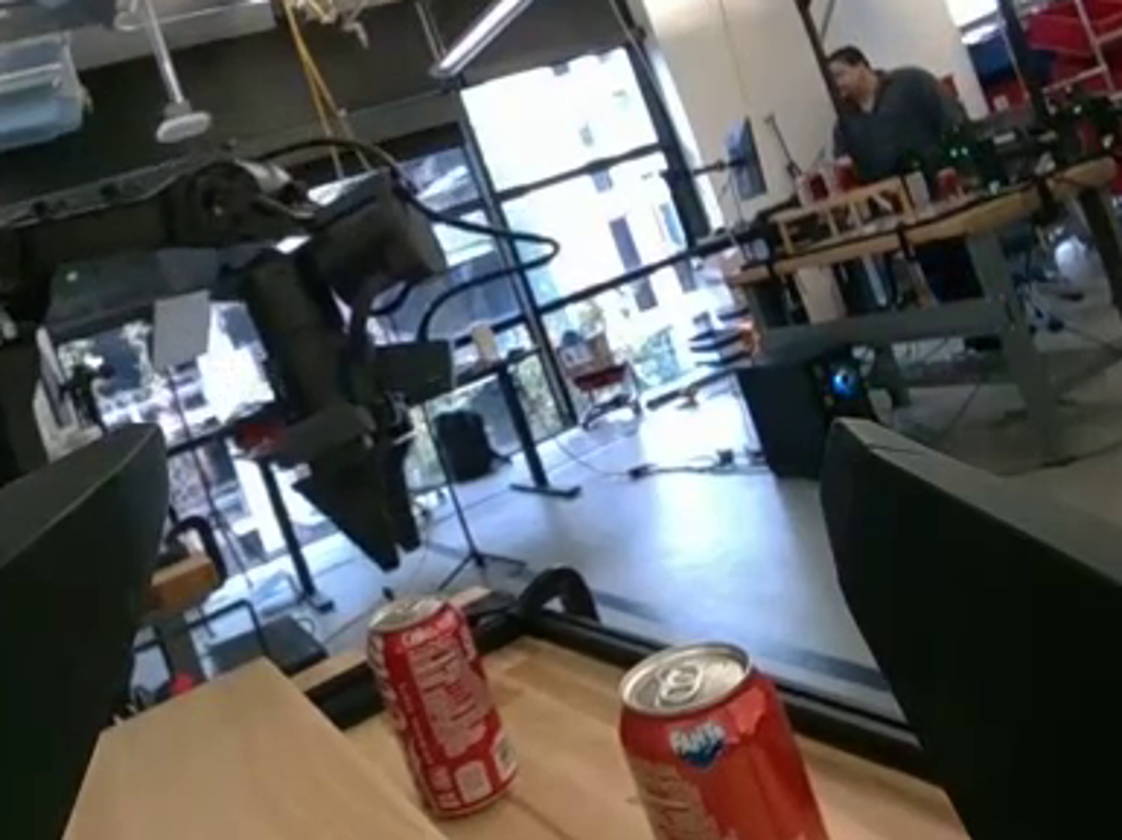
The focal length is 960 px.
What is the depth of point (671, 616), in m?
2.729
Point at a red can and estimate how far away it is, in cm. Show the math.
Position in the image: (712, 756)
Opposite edges: (637, 782), (787, 732)
Span in the image = sqrt((787 - 637)^2 + (782 - 732)^2) = 158 px
Physical span ≈ 6.2 cm
Depth = focal length * physical span / span in the image = 960 * 6.2 / 158 = 37.7 cm
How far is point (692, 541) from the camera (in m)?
3.291
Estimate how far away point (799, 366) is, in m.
3.505
